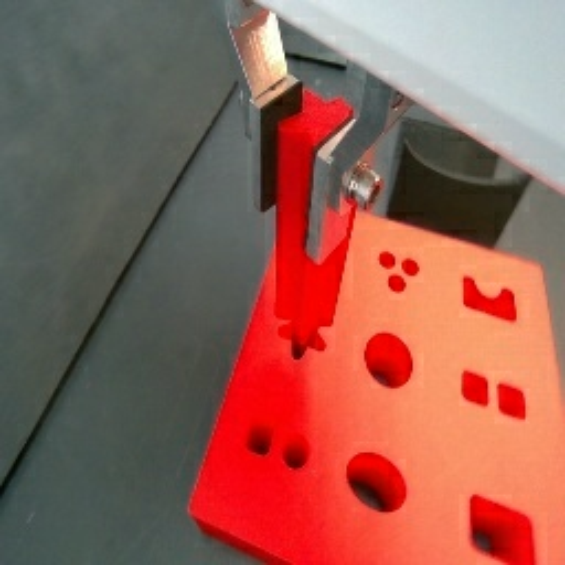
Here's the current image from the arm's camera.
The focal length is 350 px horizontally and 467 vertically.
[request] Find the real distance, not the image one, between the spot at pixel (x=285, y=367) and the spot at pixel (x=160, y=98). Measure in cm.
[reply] Approximately 30.7 centimetres
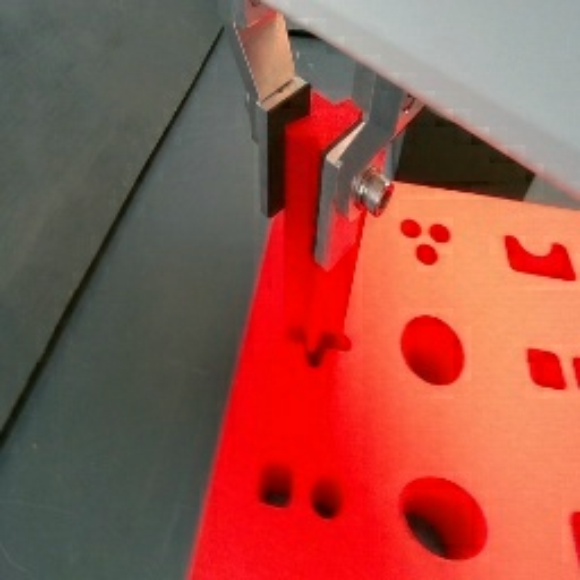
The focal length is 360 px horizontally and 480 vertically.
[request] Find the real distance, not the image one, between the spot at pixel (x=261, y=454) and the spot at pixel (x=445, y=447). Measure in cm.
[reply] Approximately 9.2 centimetres
